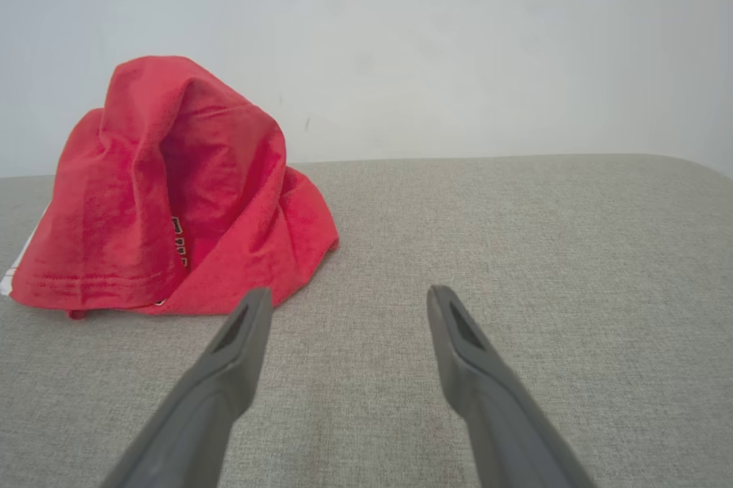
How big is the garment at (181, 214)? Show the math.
True size ≈ 15.7 cm
Edges: (59, 161), (314, 272)
Apparent size = √((314 − 59)² + (272 − 161)²) = 278 px
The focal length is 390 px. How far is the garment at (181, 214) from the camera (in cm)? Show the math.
Distance from the camera = focal length × true size / apparent size = 390 × 15.7 / 278 = 22.0 cm
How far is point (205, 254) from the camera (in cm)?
22.9
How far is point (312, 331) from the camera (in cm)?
21.9
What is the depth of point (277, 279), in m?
0.230
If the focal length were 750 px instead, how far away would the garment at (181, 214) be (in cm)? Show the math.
Distance from the camera = focal length × true size / apparent size = 750 × 15.7 / 278 = 42.4 cm
